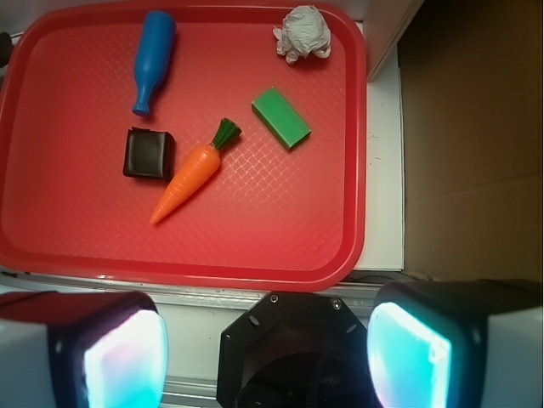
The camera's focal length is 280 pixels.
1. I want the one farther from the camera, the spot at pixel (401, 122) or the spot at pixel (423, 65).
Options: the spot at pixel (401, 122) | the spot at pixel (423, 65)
the spot at pixel (401, 122)
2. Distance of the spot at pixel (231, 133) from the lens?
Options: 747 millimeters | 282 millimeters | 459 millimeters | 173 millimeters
282 millimeters
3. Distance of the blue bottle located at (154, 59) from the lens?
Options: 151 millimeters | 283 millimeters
283 millimeters
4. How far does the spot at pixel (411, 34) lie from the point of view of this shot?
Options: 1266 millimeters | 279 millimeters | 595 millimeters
279 millimeters
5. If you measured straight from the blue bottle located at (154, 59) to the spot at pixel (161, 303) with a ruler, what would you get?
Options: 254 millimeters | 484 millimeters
254 millimeters
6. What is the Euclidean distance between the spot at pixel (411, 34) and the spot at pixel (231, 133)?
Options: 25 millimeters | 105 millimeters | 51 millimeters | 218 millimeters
218 millimeters
